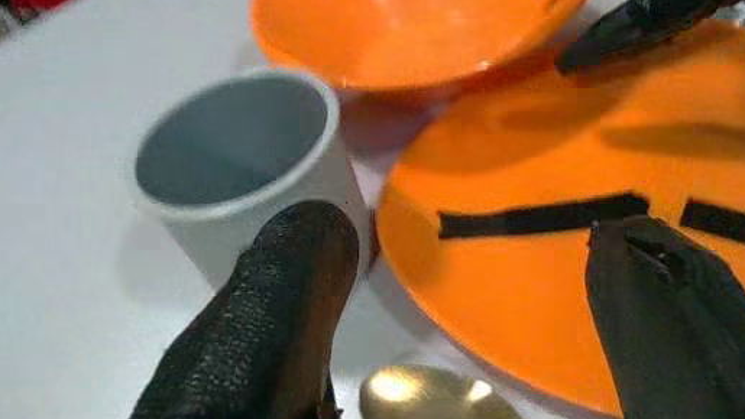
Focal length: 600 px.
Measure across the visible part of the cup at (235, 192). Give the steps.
Real size ~ 7.3 cm
Endpoints: (153, 215), (348, 161)
Size in pixels = sqrt((348 - 153)**2 + (215 - 161)**2) = 202 px
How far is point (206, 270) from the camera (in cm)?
23.0
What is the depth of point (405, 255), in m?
0.252
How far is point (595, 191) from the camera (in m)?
0.271
